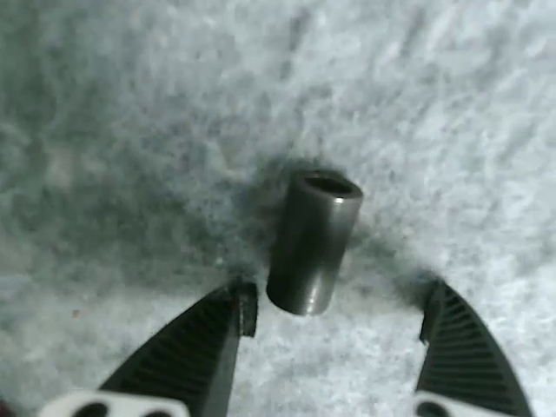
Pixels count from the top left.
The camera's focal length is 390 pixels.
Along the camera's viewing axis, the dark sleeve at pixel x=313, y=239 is 10.4 centimeters out.
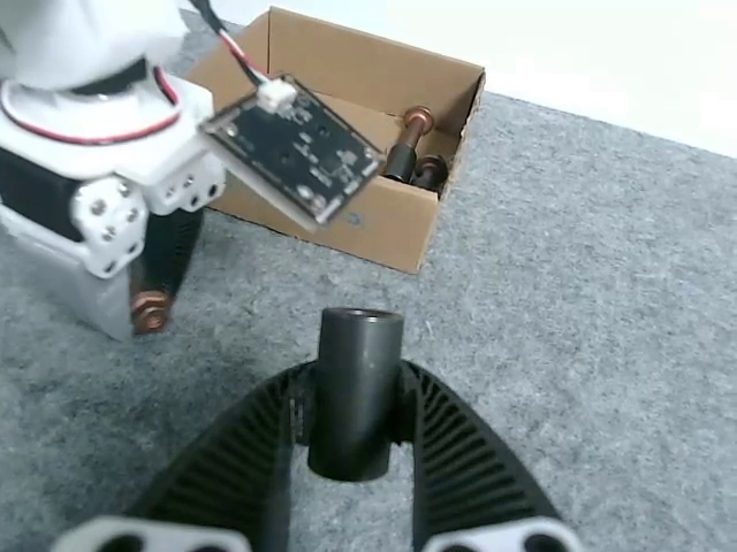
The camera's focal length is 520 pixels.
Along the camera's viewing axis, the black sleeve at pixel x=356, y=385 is 11.2 centimeters out.
